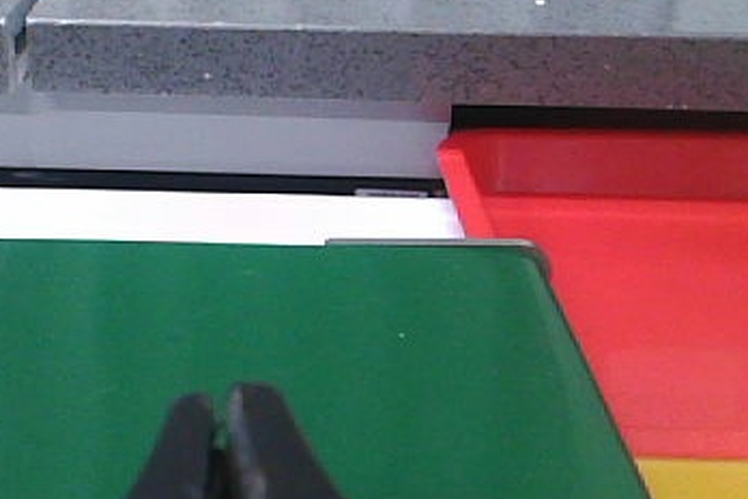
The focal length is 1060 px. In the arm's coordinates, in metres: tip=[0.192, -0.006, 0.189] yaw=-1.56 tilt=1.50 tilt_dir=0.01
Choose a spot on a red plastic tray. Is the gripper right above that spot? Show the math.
Red plastic tray: pixel (734, 267)
Where the gripper would land: below the image
Gap right in the image ~ 0.230 m
Gap up in the image ~ 0.344 m
Image right, in the arm's axes = (cos(yaw), sin(yaw)) = (cos(-1.56), sin(-1.56)) = (0.011, -1.000)
Image up, in the arm's axes = (-sin(yaw), cos(yaw)) = (1.000, 0.011)
Move = gap right * image right + gap up * image up = 0.230 * (0.011, -1.000) + 0.344 * (1.000, 0.011) = (0.347, -0.226) m
New position = tip + move = (0.192, -0.006) + (0.347, -0.226) = (0.539, -0.232) m
Length of the move = sqrt(0.347**2 + (-0.226)**2) = 0.414 m
Lined up (within 0.02 m)? 0.414 >= 0.02, so no
